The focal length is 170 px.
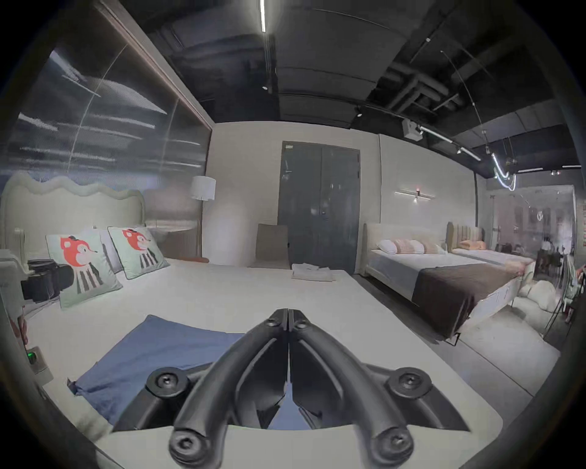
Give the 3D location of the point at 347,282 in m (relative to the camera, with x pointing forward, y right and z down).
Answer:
(1.105, 0.364, 0.316)

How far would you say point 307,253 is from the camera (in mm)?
3002

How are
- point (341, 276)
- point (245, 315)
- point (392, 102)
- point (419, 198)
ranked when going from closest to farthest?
point (245, 315) → point (341, 276) → point (392, 102) → point (419, 198)

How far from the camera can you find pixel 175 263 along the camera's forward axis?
125.3 cm

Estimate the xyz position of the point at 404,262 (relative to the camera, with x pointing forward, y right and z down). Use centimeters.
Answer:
(181.4, 135.3, 33.0)

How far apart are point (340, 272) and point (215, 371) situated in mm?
1368

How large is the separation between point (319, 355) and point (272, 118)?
3540 mm

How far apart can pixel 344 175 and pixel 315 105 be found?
1.319 metres

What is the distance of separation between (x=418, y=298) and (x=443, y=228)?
9.563ft

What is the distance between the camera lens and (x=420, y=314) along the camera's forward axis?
1.392 meters

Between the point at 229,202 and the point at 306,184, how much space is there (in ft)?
4.517

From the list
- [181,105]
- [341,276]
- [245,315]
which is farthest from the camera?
[181,105]

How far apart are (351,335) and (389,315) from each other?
0.845ft

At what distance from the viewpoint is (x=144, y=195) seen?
138.8 cm

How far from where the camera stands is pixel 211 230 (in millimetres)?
2811

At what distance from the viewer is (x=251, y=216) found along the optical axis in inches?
113.00

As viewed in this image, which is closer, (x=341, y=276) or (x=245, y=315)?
(x=245, y=315)

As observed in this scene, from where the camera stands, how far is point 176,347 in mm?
371

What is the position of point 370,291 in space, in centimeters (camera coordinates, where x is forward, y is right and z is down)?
(223.8, 110.2, 80.1)

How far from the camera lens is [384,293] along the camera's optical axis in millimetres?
2126

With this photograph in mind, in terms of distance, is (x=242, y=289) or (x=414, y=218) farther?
(x=414, y=218)

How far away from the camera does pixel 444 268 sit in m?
1.403

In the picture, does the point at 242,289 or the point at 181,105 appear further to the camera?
the point at 181,105
